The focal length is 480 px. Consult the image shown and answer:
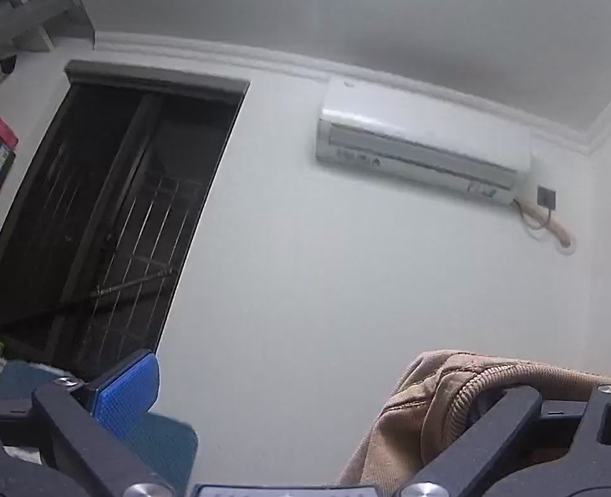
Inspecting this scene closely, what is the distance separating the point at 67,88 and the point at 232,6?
98.8 centimetres

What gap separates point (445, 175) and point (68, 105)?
1.840 metres

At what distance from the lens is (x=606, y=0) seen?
1228mm

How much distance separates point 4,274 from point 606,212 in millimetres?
2550

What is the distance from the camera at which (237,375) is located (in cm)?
158.1

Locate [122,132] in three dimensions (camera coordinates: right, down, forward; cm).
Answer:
(-84.5, -53.6, 203.5)

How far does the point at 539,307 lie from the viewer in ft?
5.313

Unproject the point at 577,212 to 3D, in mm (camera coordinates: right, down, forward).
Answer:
(1132, -146, 1733)

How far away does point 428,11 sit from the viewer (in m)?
1.555

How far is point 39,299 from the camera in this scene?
1766 mm

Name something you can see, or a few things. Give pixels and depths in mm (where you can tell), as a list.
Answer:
- air conditioner (418,142): 1645 mm
- dark barred window (118,221)
- ribbed hem (447,397)

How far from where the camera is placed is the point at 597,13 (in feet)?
4.247

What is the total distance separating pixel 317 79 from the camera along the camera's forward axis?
2.011 meters

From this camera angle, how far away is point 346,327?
162.8 centimetres

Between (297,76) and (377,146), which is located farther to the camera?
(297,76)

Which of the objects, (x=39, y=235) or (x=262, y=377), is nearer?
(x=262, y=377)

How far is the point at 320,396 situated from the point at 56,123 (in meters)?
1.792
